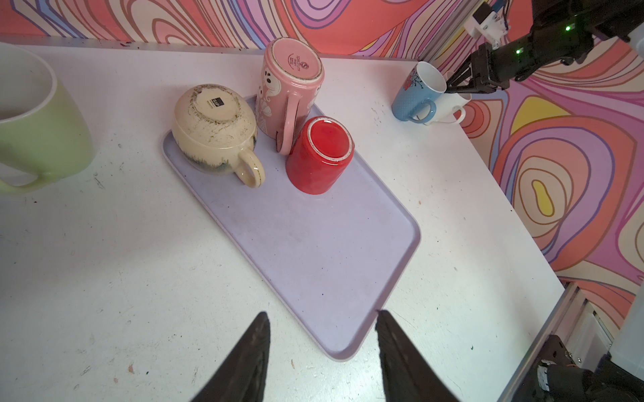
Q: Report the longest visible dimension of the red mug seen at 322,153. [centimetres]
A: Somewhere around 11.4 centimetres.
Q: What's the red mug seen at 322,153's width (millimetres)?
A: About 79 millimetres across.
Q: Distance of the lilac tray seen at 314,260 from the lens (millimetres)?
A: 332 millimetres from the camera.
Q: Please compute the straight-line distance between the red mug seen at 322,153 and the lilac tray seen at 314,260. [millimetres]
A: About 146 millimetres, straight-line.
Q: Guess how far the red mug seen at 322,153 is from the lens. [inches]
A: Approximately 12.1 inches.
